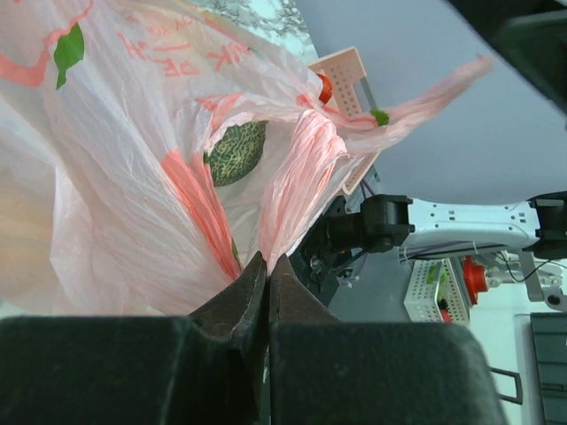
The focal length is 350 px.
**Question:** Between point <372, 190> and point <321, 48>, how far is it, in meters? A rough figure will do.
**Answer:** That's roughly 0.34 meters.

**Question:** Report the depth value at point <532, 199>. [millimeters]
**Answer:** The depth is 528 millimeters.

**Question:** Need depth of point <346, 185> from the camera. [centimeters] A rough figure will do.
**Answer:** 59 centimeters or so.

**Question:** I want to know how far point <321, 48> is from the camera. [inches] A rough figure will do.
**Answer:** Looks like 30 inches.

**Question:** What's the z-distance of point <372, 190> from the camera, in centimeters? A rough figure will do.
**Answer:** It's about 84 centimeters away.

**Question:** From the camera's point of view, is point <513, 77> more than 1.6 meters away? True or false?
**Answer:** false

